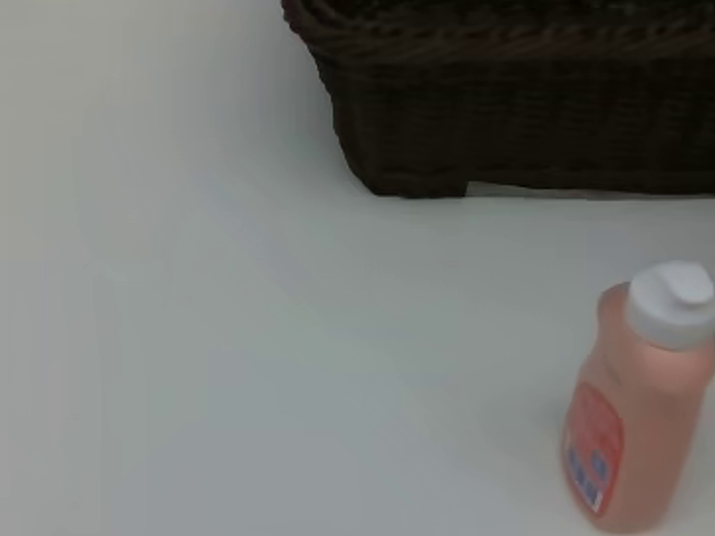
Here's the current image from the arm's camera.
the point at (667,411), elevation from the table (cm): 7.2
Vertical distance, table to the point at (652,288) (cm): 11.0
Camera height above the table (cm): 37.6
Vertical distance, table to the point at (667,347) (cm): 9.7
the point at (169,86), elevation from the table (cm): 0.0
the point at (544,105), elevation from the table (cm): 6.0
